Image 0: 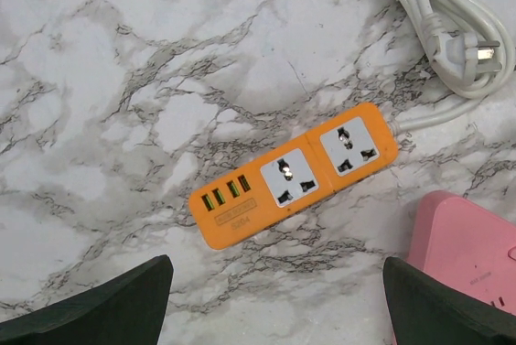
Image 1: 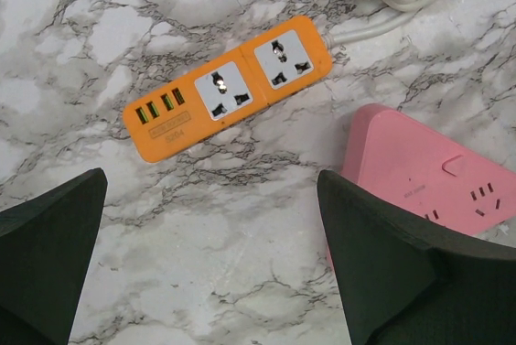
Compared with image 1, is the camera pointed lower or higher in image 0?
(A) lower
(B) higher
B
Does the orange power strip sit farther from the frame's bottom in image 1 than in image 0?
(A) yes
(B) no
A
